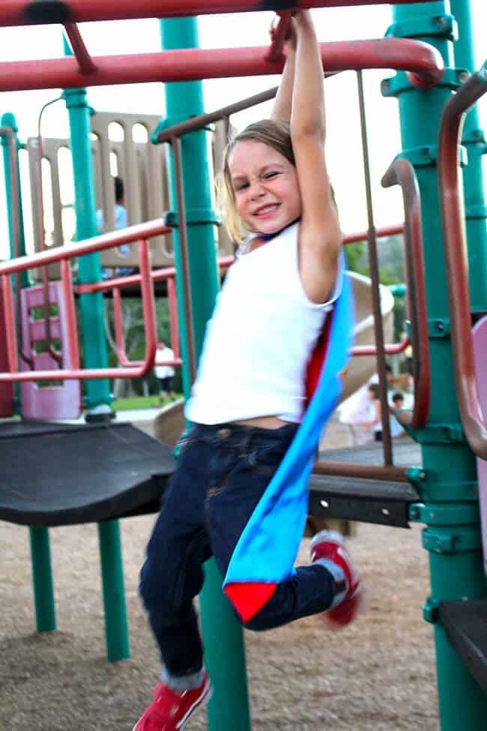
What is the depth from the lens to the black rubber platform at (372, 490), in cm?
250.6
